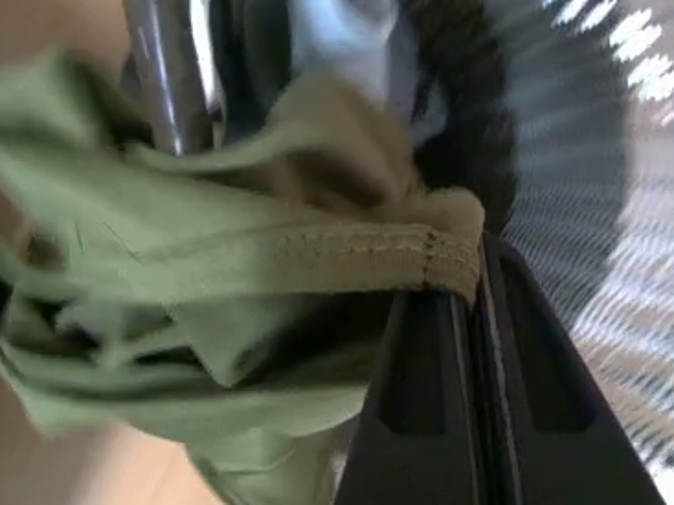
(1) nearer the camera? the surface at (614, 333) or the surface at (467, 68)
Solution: It's the surface at (614, 333).
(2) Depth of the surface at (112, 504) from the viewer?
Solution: 64.4 cm from the camera.
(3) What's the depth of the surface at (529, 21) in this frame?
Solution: About 51.1 cm from the camera.
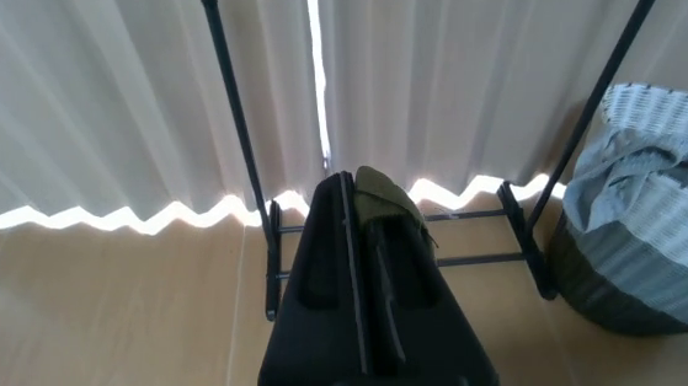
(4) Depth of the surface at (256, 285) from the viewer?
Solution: 115.3 cm from the camera.
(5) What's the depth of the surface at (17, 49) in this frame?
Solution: About 84.8 cm from the camera.
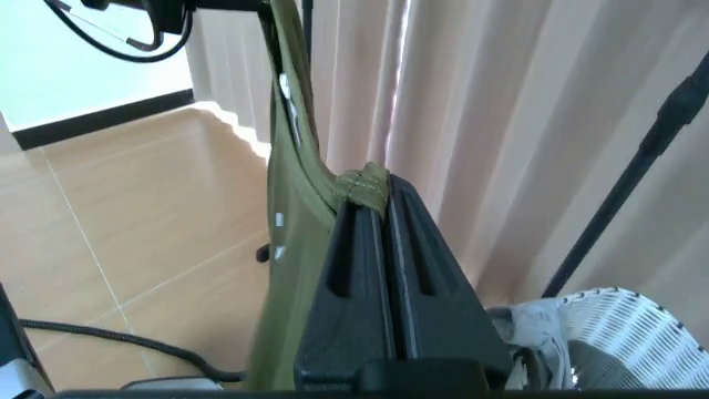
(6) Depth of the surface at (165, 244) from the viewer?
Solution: 121.9 cm from the camera.
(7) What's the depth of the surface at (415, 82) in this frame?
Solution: About 85.0 cm from the camera.
